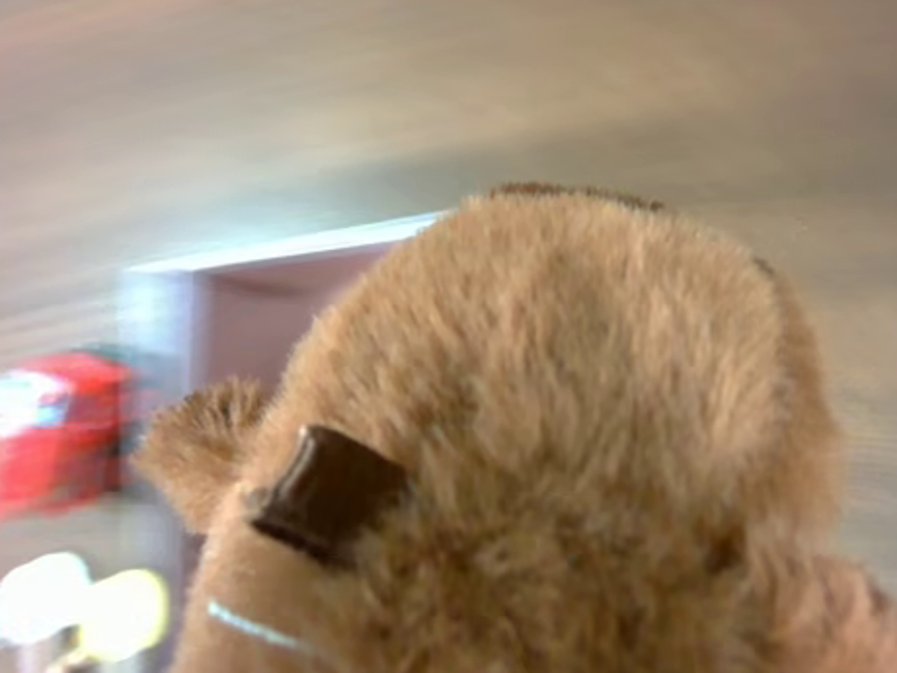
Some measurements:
Q: Does the toy car at [47, 414] lie left or right of the jaws?
A: left
Q: How far is the toy car at [47, 414] in front of your fingers, counting only the gripper's forward direction, in centimeters? Leave out the unit.
A: 23.8
